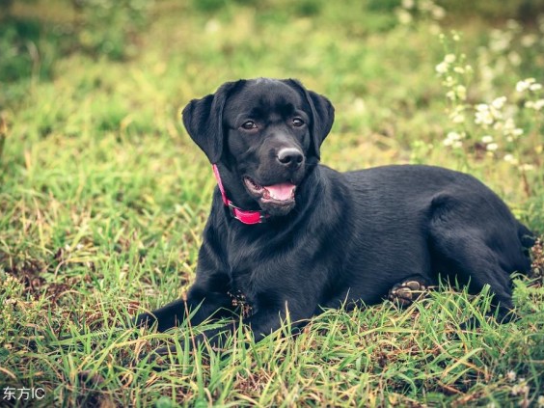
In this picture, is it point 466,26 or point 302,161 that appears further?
point 466,26

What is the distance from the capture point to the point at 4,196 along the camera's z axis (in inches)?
170

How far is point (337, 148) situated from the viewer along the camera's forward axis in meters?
5.30

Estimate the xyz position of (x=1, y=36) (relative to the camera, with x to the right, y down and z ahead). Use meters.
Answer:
(-3.21, -1.99, 7.28)

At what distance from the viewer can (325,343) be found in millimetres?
2853

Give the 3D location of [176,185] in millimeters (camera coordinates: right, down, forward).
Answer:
(-717, -137, 4544)

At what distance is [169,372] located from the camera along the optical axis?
2.70 metres

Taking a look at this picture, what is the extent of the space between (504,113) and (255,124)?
3.43 m

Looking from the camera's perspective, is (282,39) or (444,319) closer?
(444,319)

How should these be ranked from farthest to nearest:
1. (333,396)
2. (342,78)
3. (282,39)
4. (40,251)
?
(282,39)
(342,78)
(40,251)
(333,396)

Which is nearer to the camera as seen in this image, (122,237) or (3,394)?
(3,394)

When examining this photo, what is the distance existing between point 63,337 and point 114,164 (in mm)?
1966

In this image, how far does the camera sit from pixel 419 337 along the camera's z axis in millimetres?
2926

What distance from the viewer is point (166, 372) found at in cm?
268

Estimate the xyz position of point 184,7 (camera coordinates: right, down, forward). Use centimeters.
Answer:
(-126, -284, 876)

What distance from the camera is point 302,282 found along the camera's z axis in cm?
310

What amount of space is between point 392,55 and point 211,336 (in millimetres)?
5113

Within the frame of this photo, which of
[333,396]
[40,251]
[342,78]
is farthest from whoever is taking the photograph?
[342,78]

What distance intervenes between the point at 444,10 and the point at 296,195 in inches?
247

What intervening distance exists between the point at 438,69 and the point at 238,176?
1.63 meters

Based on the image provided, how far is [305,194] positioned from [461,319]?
39.9 inches

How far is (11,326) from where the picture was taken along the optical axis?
9.78 feet

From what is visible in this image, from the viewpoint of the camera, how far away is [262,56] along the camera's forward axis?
710cm
